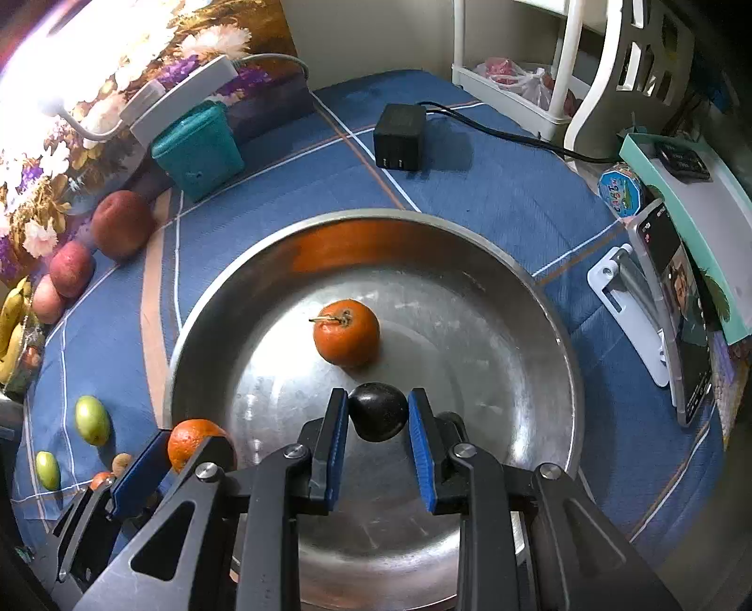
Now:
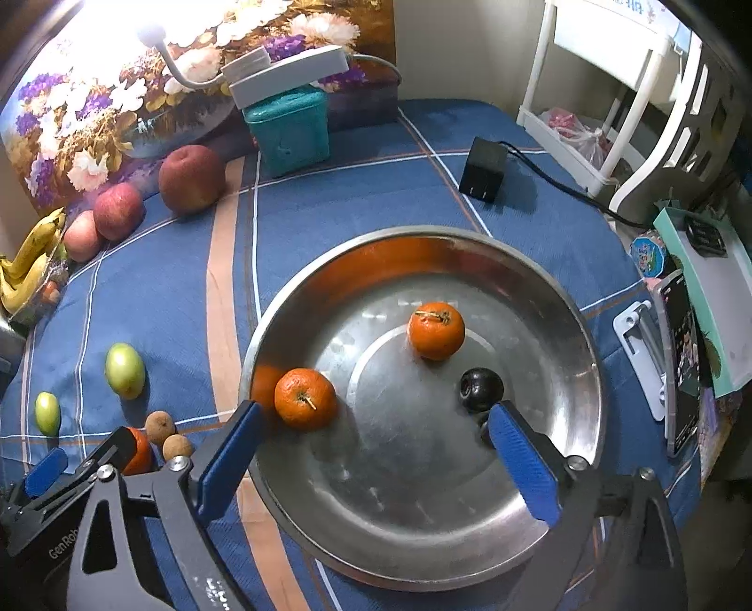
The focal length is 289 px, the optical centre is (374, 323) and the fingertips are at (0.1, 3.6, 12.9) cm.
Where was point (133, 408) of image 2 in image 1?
[105, 453]
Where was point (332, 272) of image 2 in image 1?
[234, 291]
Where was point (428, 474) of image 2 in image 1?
[362, 495]
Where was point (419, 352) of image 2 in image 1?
[329, 361]
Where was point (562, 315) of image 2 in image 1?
[508, 284]
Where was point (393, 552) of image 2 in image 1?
[336, 580]
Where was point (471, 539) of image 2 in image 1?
[426, 564]
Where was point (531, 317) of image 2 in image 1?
[472, 292]
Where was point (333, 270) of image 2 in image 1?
[234, 288]
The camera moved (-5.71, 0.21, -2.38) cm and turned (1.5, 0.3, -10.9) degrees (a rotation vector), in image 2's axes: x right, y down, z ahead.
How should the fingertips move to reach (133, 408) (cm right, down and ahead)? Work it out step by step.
In image 1: (105, 453)
Lens distortion: too large to triangulate
Estimated depth: about 17.3 cm
Right of the camera: about -20.4 cm
Down from the camera: about 7.2 cm
From the fingertips = (right, down, depth) - fingertips = (-20.4, 7.2, 17.3) - (0.1, 3.6, 12.9) = (-20.5, 3.6, 4.4) cm
Between the fingers? no
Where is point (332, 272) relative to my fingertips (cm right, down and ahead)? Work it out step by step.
In image 1: (234, 291)
Lens distortion: too large to triangulate
Estimated depth: about 18.9 cm
Right of the camera = (x - centre x) * depth / focal length = (332 - 374) * 18.9 / 289 = -2.7 cm
Down from the camera = (y - centre y) * depth / focal length = (272 - 323) * 18.9 / 289 = -3.3 cm
From the fingertips = (right, down, depth) - fingertips = (-2.7, -3.3, 18.9) - (0.1, 3.6, 12.9) = (-2.8, -6.9, 6.0) cm
Between the fingers? no
